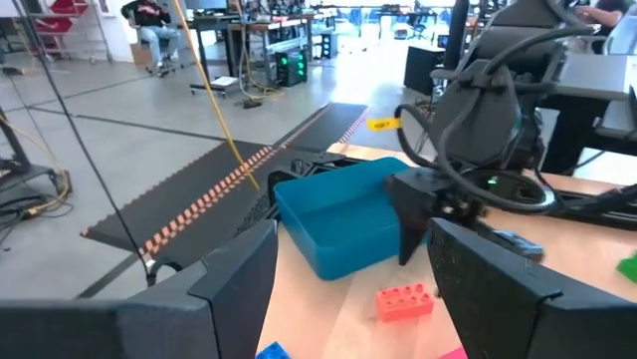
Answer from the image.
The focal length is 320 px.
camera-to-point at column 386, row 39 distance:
527.1cm.
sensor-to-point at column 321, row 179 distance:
56.7cm.
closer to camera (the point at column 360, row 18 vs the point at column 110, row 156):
The point at column 110, row 156.
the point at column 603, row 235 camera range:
51.9cm.
